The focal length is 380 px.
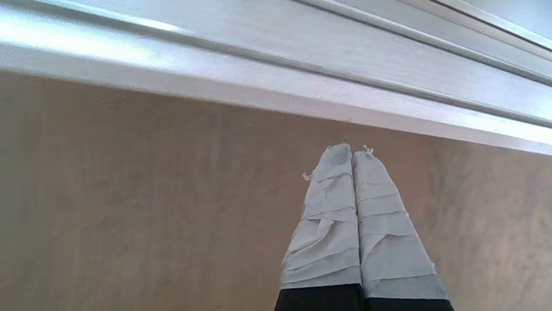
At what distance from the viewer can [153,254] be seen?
0.33 m

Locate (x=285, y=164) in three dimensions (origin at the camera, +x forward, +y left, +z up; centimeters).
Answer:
(35.8, -0.9, -0.9)

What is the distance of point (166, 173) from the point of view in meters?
0.32

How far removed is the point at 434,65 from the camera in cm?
32.4

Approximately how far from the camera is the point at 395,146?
1.336 feet

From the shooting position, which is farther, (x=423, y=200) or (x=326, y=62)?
(x=423, y=200)

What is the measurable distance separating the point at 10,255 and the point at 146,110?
14.0cm

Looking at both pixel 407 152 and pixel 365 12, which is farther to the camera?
pixel 407 152

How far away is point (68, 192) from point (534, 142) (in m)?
0.47

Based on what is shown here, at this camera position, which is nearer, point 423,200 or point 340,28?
point 340,28

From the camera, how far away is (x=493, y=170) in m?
0.49

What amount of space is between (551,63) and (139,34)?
0.40 m

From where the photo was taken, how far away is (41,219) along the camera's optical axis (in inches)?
11.31

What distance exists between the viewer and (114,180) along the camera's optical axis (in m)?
0.30

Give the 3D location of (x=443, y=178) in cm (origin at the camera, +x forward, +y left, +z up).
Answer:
(45.4, -20.8, -2.8)

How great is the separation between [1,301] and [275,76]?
0.841ft

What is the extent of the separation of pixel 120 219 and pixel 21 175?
0.07 m

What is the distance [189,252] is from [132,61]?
0.17 m

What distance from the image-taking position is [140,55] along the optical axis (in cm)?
23.7

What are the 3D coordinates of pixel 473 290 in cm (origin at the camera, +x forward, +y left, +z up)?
(54.0, -30.0, -20.6)

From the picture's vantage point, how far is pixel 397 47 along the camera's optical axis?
0.30 metres
